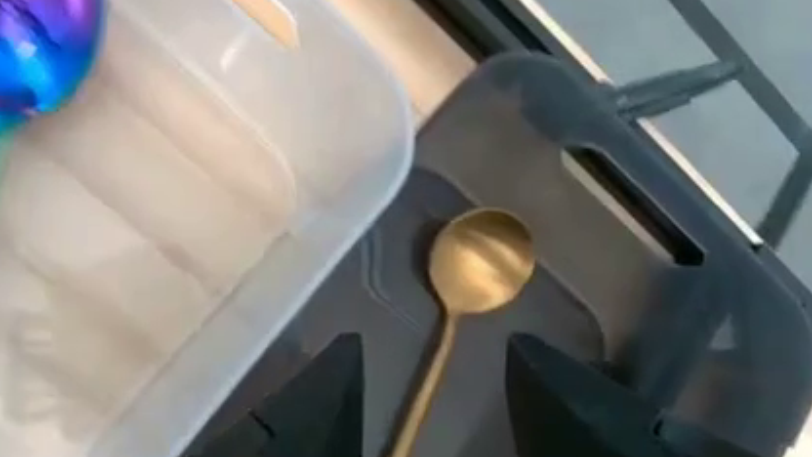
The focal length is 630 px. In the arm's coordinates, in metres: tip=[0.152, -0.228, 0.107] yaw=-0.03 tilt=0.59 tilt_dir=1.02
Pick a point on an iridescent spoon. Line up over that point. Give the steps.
Iridescent spoon: pixel (18, 0)
Where the gripper would land: (313, 347)
Gap right in the picture ~ -0.087 m
Gap up in the picture ~ 0.087 m
Picture right, in the arm's axes = (cos(yaw), sin(yaw)) = (cos(-0.03), sin(-0.03)) = (1.000, -0.030)
Picture up, in the arm's axes = (-sin(yaw), cos(yaw)) = (0.030, 1.000)
Move = gap right * picture right + gap up * picture up = -0.087 * (1.000, -0.030) + 0.087 * (0.030, 1.000) = (-0.084, 0.090) m
Goal = tip + move = (0.152, -0.228) + (-0.084, 0.090) = (0.068, -0.138) m
Distance to move = sqrt((-0.084)**2 + 0.090**2) = 0.123 m
Lined up already (within 0.02 m)? 0.123 >= 0.02, so no
